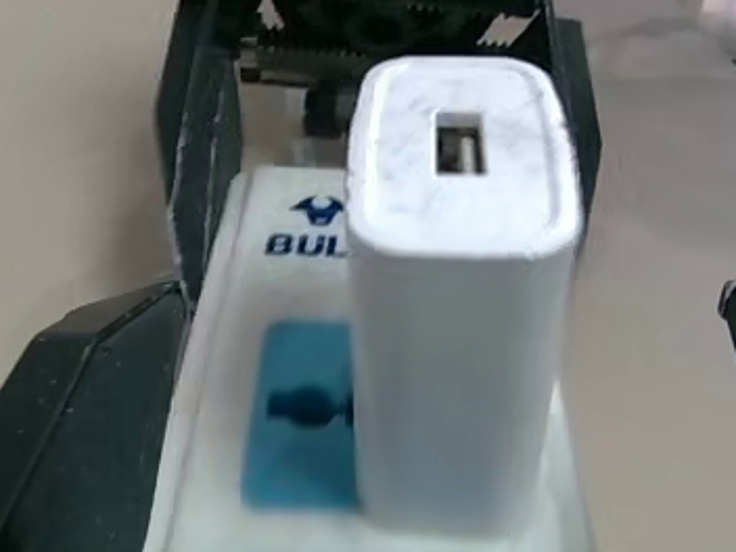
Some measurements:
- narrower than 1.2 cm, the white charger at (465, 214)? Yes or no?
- no
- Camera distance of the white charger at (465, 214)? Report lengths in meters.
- 0.087 m
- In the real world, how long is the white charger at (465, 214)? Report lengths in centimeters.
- 6.2 cm
